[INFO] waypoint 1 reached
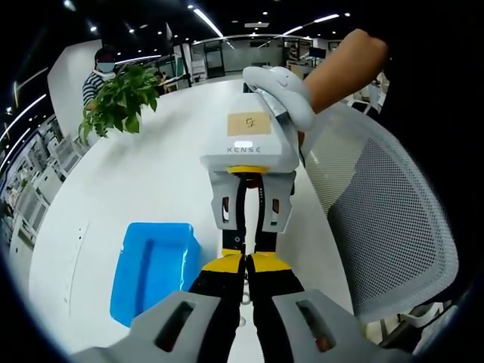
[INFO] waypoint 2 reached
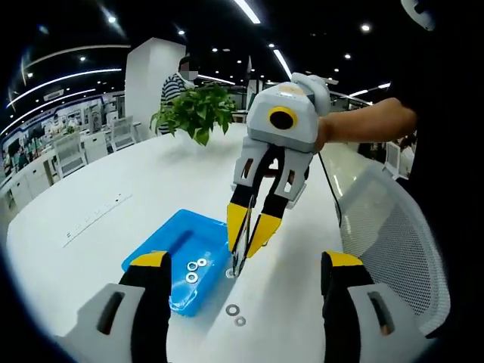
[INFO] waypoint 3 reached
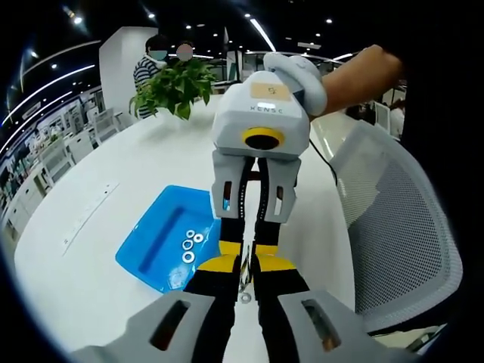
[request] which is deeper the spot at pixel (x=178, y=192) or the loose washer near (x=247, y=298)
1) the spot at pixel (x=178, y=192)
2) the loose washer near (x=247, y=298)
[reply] 1
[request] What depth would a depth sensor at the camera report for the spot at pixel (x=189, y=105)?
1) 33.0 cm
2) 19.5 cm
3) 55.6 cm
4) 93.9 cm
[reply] 3
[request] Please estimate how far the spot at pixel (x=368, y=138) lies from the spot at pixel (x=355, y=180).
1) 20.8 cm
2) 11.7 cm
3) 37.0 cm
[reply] 2
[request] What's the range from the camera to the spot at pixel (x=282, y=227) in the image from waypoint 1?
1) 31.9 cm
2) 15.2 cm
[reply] 2
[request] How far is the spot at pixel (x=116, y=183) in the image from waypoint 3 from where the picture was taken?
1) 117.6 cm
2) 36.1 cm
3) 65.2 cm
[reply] 2
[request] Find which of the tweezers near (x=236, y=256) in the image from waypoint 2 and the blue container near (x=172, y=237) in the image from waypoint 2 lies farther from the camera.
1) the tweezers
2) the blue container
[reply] 2
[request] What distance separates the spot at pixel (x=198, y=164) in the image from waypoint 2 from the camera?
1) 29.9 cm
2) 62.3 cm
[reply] 2
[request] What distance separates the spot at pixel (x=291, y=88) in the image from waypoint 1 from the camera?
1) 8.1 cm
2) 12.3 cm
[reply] 1
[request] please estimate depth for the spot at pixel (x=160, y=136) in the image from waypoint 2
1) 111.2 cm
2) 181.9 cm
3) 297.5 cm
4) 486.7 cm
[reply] 1
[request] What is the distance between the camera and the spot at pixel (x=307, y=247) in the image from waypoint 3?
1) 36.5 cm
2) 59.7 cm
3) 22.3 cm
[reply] 3
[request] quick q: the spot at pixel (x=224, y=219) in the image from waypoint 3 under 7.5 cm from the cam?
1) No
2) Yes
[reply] 1
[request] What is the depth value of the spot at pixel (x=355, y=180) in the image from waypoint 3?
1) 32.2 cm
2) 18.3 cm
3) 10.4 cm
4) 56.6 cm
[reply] 1
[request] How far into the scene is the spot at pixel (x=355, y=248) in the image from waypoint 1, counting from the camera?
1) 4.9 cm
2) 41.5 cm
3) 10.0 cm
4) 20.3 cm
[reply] 4
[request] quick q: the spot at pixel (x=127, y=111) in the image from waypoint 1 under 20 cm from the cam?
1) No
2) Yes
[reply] 1
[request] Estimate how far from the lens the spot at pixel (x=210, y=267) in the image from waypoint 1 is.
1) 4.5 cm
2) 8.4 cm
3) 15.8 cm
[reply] 2
